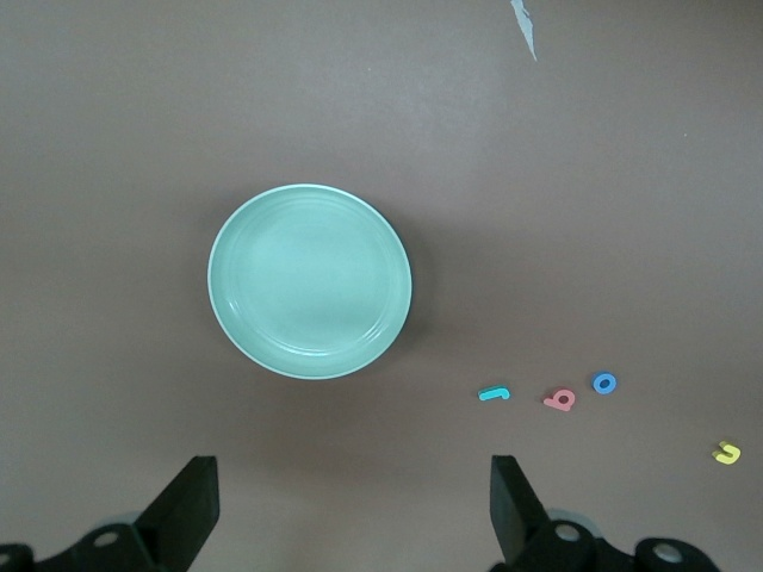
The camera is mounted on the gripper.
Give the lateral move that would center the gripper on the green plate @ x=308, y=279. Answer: Close to 0.068 metres to the left.
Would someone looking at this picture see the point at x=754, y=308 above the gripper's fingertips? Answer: Yes.
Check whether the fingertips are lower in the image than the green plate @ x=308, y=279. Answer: Yes.
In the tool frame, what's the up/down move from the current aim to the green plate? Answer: 0.047 metres up in the tool frame.
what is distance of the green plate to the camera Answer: Approximately 0.468 metres.
